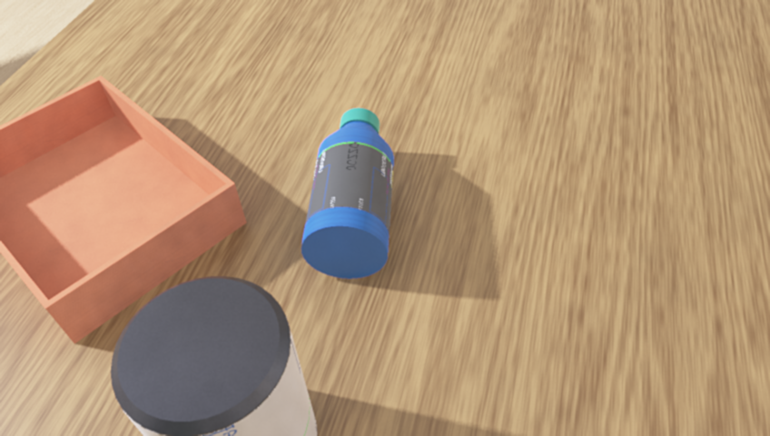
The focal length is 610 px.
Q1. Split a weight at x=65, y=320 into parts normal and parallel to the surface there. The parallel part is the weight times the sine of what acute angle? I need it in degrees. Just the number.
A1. 90

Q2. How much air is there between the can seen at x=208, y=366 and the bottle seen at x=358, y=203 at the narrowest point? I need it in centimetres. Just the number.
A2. 7.5

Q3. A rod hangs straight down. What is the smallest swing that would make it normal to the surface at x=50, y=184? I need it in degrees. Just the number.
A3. 0

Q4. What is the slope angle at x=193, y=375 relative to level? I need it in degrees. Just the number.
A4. 0

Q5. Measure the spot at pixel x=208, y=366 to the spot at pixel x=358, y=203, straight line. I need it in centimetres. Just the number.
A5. 15.9

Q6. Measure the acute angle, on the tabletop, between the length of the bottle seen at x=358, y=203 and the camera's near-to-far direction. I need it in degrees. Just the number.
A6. 5

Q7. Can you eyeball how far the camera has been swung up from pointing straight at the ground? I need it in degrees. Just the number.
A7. 41

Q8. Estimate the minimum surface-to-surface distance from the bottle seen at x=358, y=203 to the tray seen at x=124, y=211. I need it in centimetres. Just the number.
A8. 5.0

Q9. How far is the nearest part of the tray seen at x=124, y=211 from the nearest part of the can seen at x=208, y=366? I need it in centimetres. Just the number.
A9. 9.2

